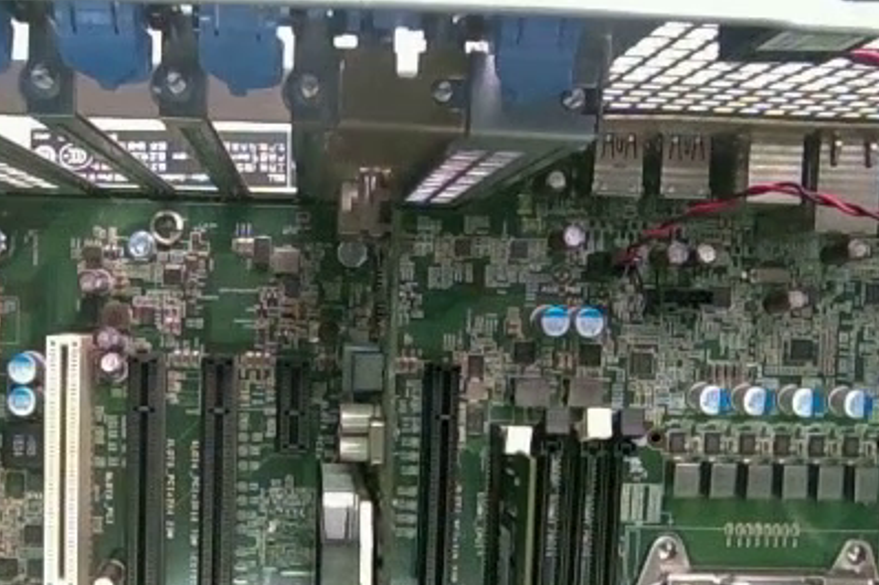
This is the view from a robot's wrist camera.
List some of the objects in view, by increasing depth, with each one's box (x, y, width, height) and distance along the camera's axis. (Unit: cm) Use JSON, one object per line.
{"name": "blue plastic clip", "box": [51, 0, 101, 91], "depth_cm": 12.1}
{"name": "blue plastic clip", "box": [199, 4, 86, 91], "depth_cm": 12.2}
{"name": "blue plastic clip", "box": [490, 15, 91, 91], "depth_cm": 12.2}
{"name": "silver blue capacitor", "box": [7, 386, 33, 33], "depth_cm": 23.7}
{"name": "silver blue capacitor", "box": [7, 351, 37, 35], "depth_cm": 23.7}
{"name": "silver blue capacitor", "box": [572, 307, 35, 33], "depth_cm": 23.7}
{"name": "silver blue capacitor", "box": [532, 305, 40, 33], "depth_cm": 23.8}
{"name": "black memory slot", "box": [276, 358, 33, 95], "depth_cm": 24.2}

